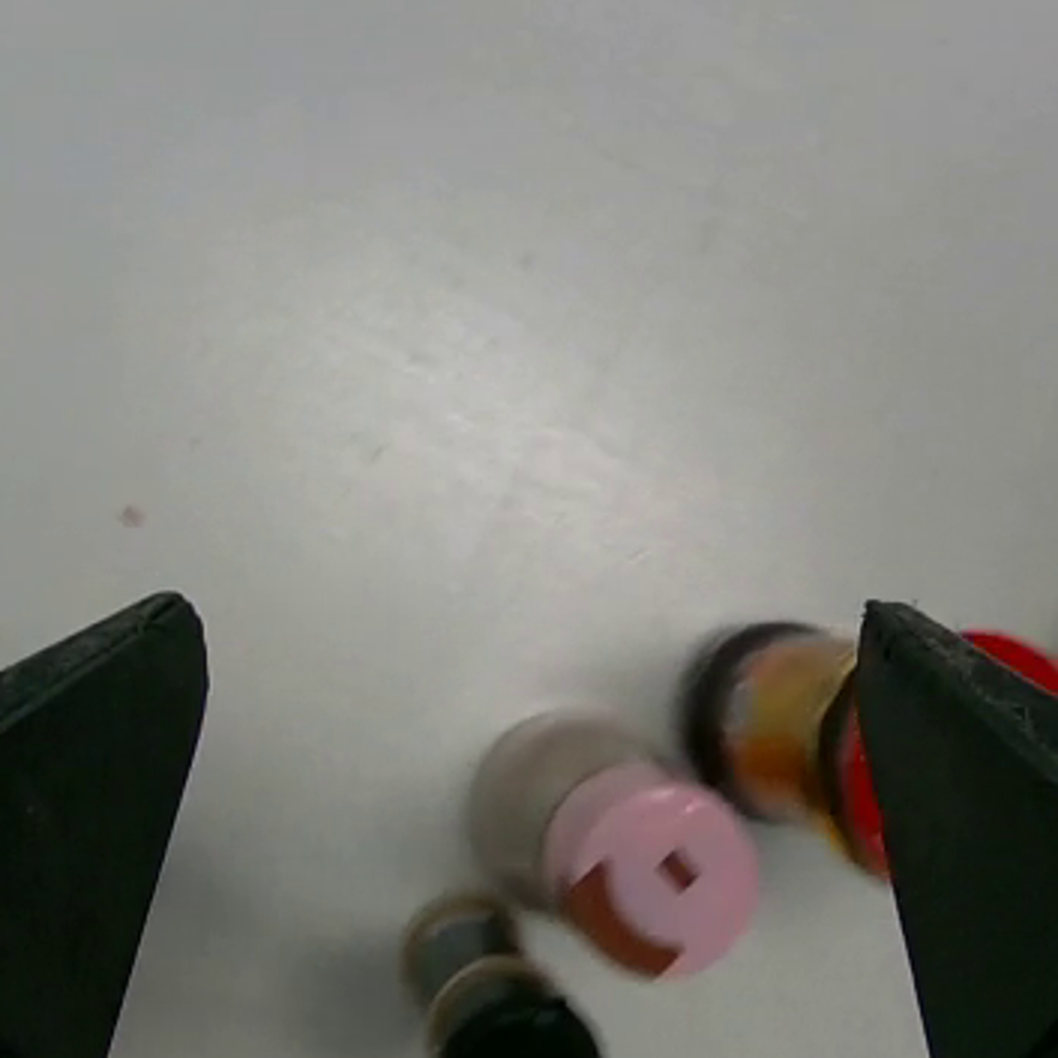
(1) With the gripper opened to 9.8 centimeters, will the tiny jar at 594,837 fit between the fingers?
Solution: Yep.
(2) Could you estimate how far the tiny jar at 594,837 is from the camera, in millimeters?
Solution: It's about 281 millimeters away.
